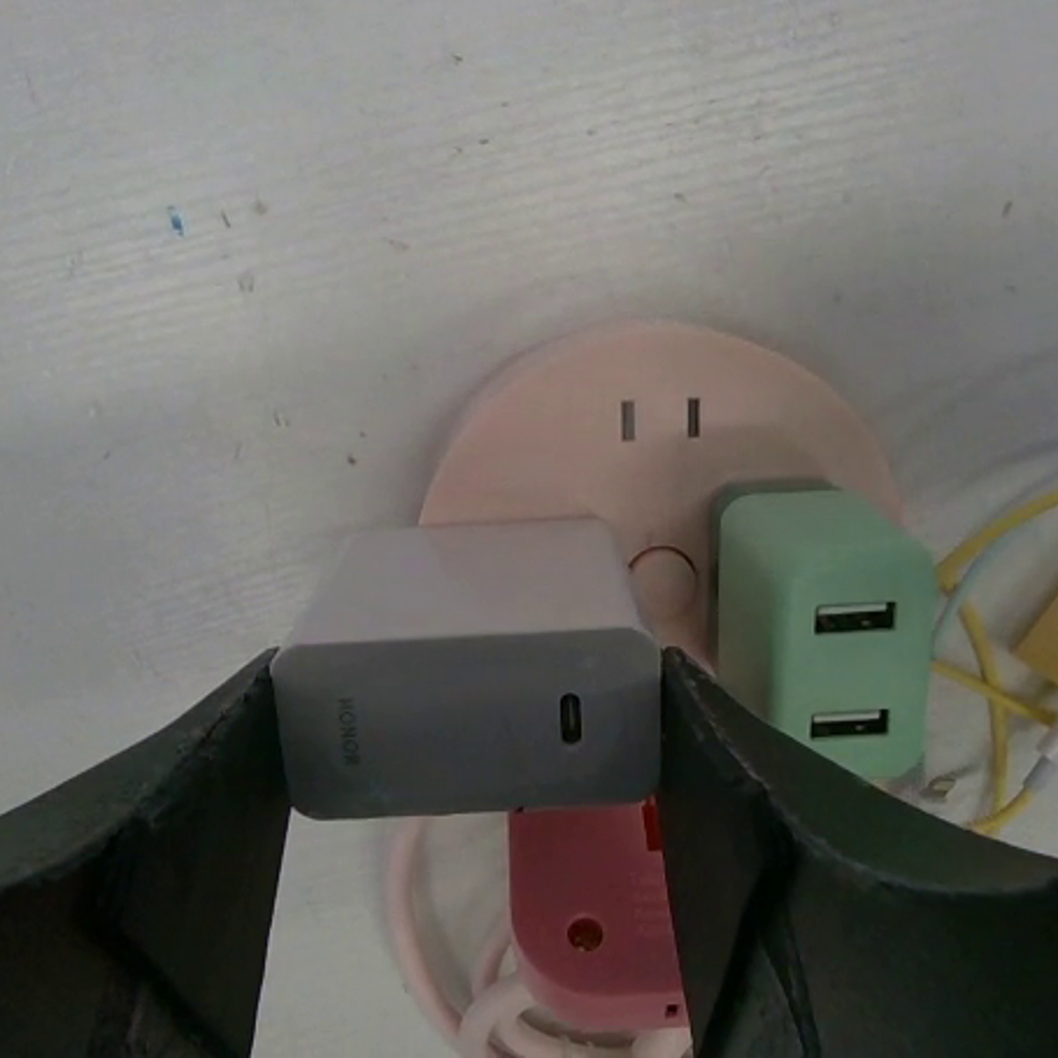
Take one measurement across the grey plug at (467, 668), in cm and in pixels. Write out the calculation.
Actual size ≈ 5.2 cm
Opposite edges: (275, 680), (656, 658)
Size in the image = √((656 - 275)² + (680 - 658)²) = 382 px
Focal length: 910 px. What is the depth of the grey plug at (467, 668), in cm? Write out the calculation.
Depth = focal length × actual size / size in the image = 910 × 5.2 / 382 = 12.4 cm
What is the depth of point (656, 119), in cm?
19.8
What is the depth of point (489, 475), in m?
0.176
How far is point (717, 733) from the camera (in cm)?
10.3
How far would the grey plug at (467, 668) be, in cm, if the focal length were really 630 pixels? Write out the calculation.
Depth = focal length × actual size / size in the image = 630 × 5.2 / 382 = 8.6 cm
